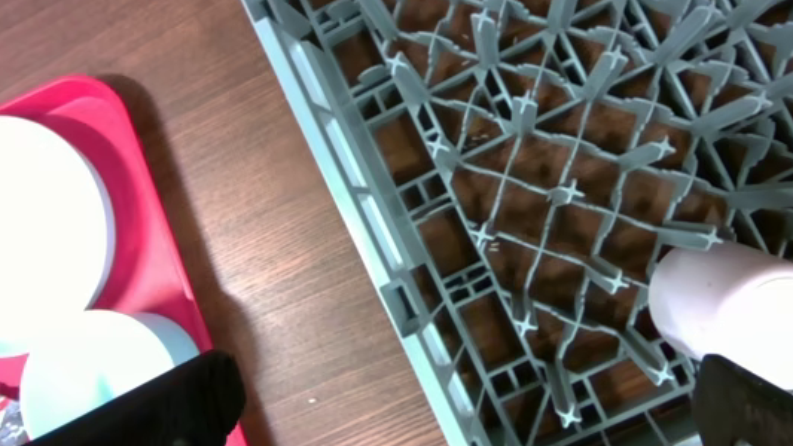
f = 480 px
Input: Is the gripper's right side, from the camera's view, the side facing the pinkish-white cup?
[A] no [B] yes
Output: B
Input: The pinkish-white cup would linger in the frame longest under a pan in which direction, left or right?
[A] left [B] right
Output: B
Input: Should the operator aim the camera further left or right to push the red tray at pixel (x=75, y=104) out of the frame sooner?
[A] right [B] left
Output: A
